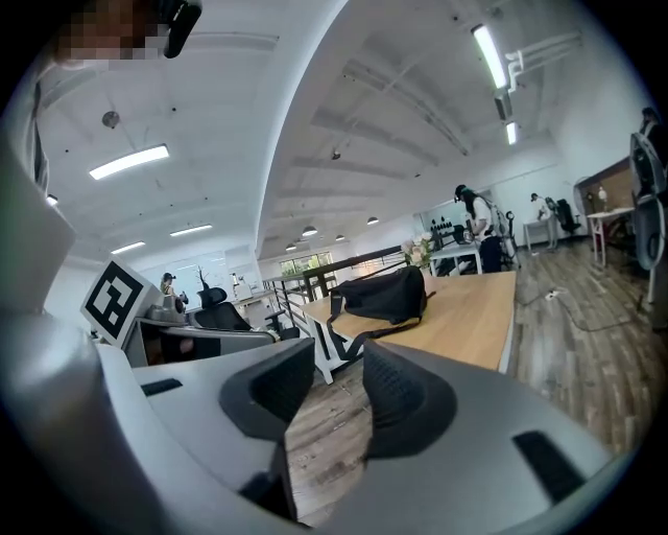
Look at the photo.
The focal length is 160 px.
Of pixel [319, 318] and the bag at [388, 294], the more remote from the camera is pixel [319, 318].
Of the two, pixel [329, 118] and pixel [321, 157], the one nearest the camera is pixel [329, 118].
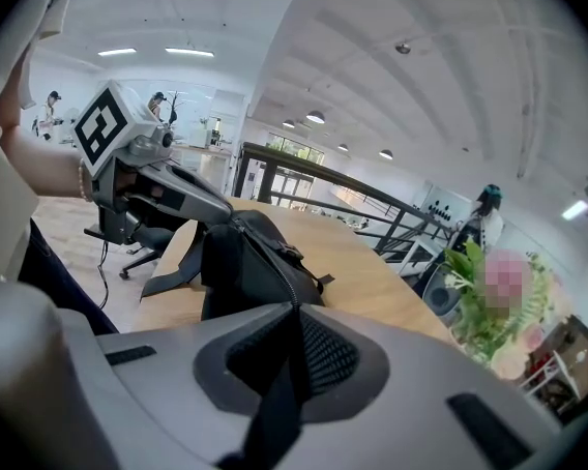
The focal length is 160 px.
Of pixel [326, 101] and pixel [428, 240], the more remote from the camera is pixel [326, 101].
Of the two, pixel [240, 109] and pixel [382, 135], the one nearest the camera is pixel [240, 109].
